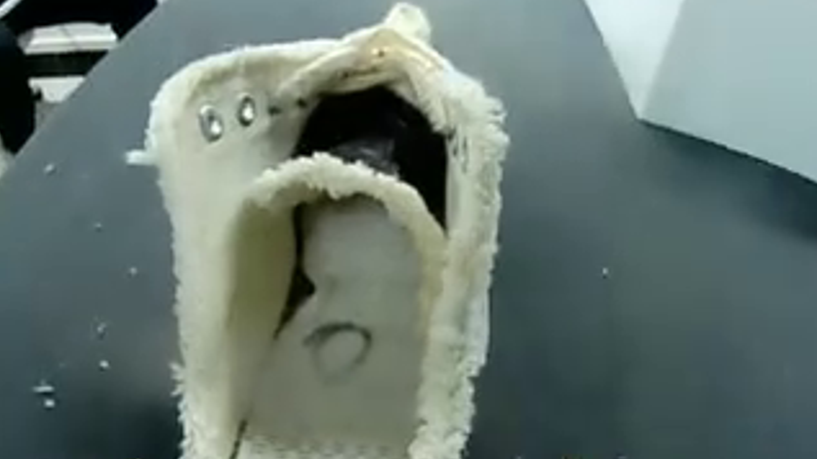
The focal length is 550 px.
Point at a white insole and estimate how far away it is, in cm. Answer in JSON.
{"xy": [331, 429], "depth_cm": 17.1}
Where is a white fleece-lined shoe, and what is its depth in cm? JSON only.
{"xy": [331, 166], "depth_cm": 13.8}
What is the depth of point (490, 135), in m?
0.126
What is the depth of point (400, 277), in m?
0.205
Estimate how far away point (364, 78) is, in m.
0.199
